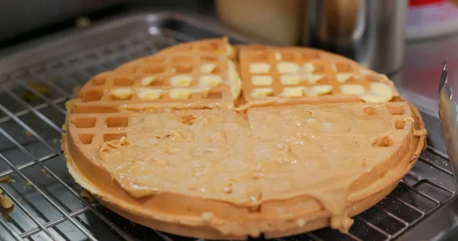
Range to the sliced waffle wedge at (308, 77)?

The camera is 48.6 centimetres from the sliced waffle wedge at (308, 77).

